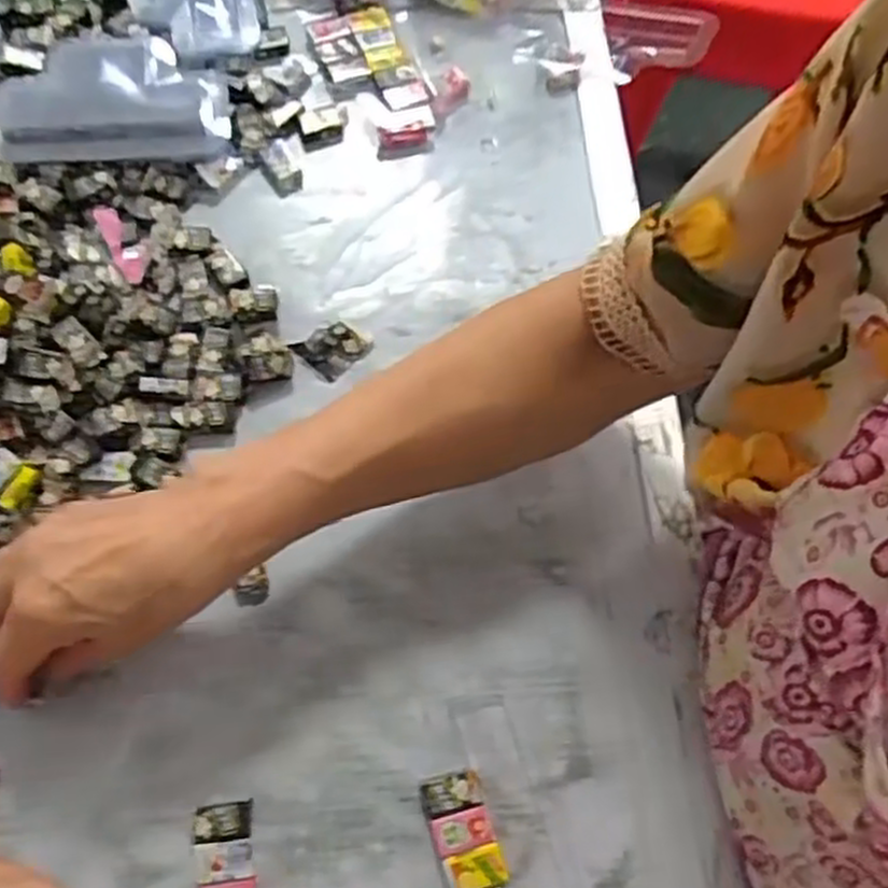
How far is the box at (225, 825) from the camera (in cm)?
39.4
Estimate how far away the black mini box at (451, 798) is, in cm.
39.2
